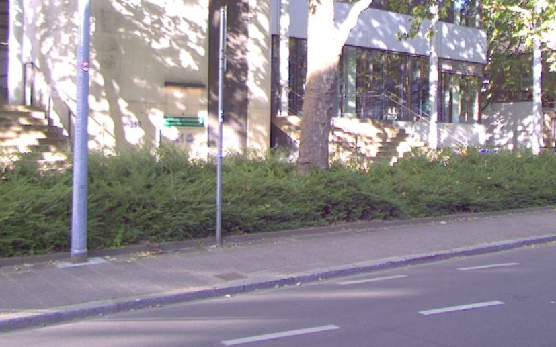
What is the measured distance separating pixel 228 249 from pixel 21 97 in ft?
32.3

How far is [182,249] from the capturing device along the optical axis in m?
9.03

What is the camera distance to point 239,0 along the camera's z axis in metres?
19.1

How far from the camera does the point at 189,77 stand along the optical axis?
1821 centimetres

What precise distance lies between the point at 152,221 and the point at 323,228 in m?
2.84

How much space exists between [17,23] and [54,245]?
9849mm

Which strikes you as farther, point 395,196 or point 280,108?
point 280,108

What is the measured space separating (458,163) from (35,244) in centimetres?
981

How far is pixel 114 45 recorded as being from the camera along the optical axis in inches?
666

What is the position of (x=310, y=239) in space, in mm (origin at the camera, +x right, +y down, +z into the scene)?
(492, 930, 9925)

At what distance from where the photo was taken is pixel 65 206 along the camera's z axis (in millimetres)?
8692

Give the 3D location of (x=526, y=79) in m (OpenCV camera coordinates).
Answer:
(14.66, -5.33, 38.52)

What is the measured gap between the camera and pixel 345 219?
1109cm

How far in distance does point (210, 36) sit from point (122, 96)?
3.08 metres

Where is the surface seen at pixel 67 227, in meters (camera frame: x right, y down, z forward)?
(-2.59, 0.64, 8.43)

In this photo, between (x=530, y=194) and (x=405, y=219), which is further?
(x=530, y=194)

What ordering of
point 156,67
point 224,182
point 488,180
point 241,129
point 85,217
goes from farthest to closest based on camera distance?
point 241,129
point 156,67
point 488,180
point 224,182
point 85,217

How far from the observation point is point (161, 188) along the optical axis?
977 cm

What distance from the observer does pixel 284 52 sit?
21.3 meters

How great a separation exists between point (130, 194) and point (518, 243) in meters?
6.09

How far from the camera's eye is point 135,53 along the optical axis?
17259mm

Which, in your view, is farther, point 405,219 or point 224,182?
point 405,219

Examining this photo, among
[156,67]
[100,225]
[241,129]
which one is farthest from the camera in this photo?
[241,129]
